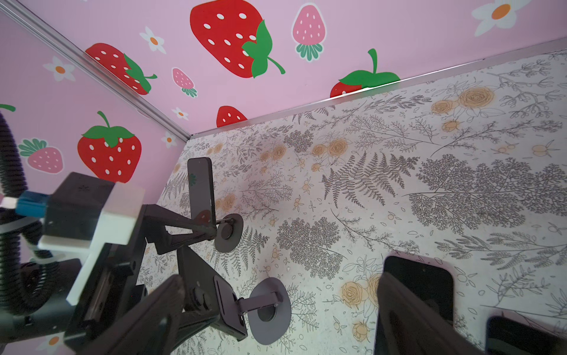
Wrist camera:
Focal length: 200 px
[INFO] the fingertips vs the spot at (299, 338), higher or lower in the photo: higher
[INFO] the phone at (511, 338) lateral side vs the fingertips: right
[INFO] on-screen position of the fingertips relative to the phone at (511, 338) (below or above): above
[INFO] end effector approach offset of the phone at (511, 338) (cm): 4.2
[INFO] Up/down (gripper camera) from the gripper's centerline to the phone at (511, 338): down
